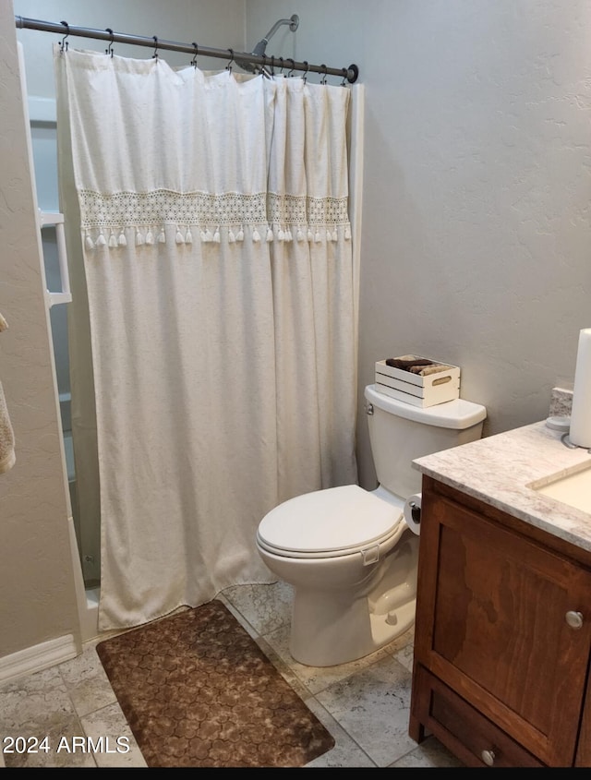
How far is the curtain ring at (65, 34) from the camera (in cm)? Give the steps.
Edge pixels: (64, 21), (64, 51)
Real span: about 8.6 cm
Span in the image = 51 - 21 = 30 px
Focal length: about 610 px
Distance from the camera = focal length * real span / span in the image = 610 * 8.6 / 30 = 174.9 cm
